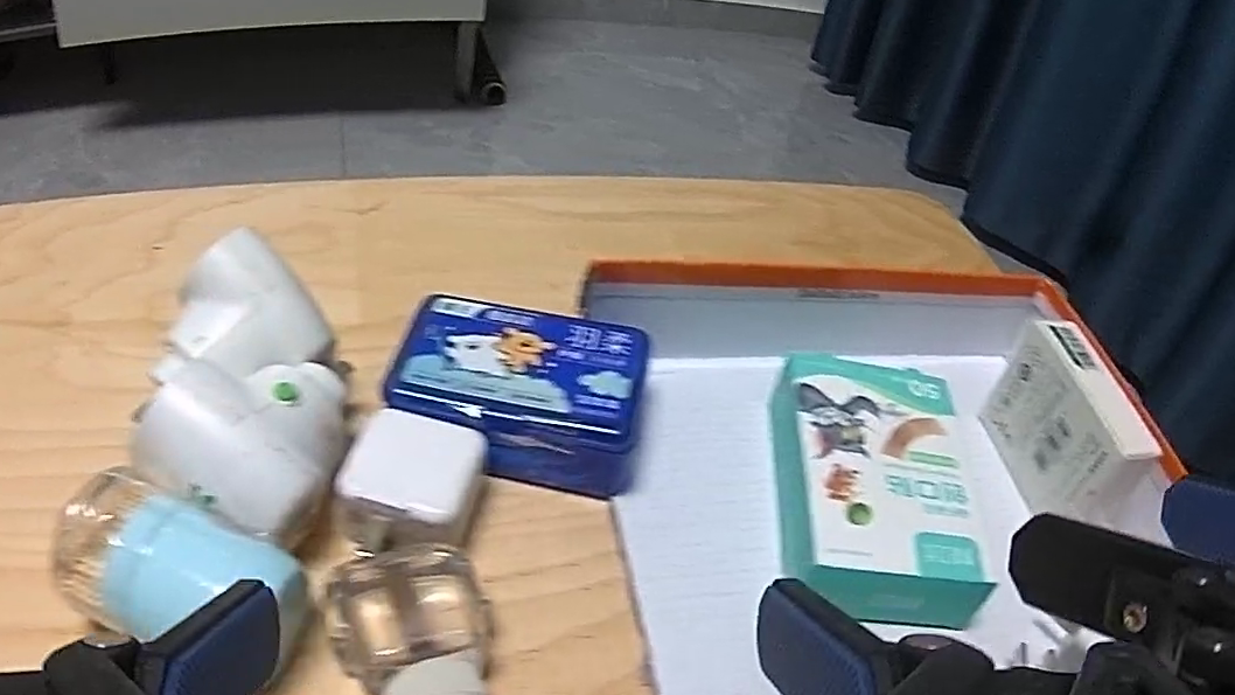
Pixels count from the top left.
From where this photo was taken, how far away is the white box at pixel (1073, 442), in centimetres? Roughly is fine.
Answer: 29 cm
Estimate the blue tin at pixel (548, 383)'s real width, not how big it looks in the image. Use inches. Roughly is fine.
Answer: 3 in
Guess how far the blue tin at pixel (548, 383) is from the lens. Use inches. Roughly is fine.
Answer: 12 in
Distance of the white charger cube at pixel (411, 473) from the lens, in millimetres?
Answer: 271 mm
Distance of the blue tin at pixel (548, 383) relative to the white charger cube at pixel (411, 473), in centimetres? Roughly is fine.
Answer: 6 cm
